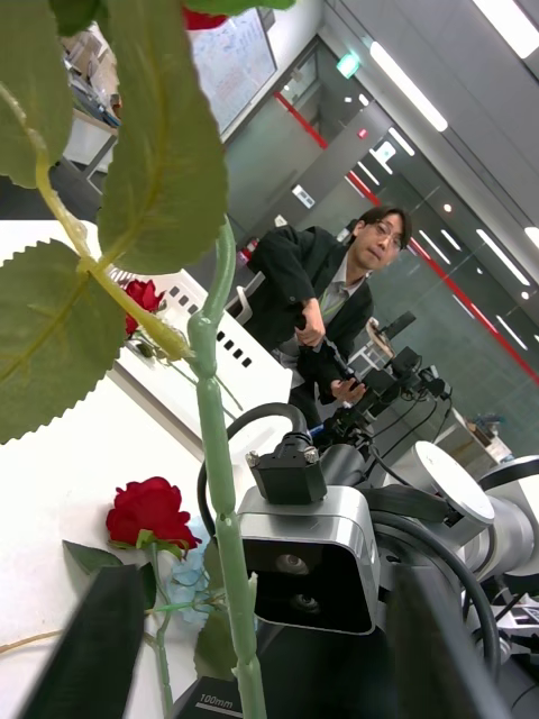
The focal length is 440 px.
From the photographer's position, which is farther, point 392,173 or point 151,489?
point 392,173

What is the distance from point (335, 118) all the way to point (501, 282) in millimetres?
2606

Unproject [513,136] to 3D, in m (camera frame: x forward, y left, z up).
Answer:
(3.722, -2.107, 1.911)

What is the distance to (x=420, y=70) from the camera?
13.328 ft

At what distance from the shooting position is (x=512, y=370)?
15.924 ft

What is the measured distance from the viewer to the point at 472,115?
3.953 meters

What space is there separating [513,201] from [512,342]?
147.8 centimetres

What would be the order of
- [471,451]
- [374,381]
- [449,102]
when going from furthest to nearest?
1. [471,451]
2. [449,102]
3. [374,381]

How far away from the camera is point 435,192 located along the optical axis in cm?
475.6

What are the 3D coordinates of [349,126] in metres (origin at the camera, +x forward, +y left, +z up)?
(4.851, -0.916, 2.592)

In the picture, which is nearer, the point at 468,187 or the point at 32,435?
the point at 32,435

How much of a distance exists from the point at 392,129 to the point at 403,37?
956 millimetres

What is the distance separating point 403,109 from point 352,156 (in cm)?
68.7

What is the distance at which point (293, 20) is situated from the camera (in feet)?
14.161

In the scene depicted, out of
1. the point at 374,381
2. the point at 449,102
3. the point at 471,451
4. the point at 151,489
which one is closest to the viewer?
the point at 151,489

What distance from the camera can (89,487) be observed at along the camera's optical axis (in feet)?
1.541

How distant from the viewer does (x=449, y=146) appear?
4638 millimetres

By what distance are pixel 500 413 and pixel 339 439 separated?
14.741 feet

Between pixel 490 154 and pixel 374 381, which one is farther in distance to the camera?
pixel 490 154

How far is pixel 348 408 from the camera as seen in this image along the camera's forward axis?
1.205 meters

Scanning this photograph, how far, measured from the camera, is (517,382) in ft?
15.967

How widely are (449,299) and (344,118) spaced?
2362 millimetres

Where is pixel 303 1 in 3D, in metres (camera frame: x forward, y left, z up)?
(4.187, -0.352, 3.449)
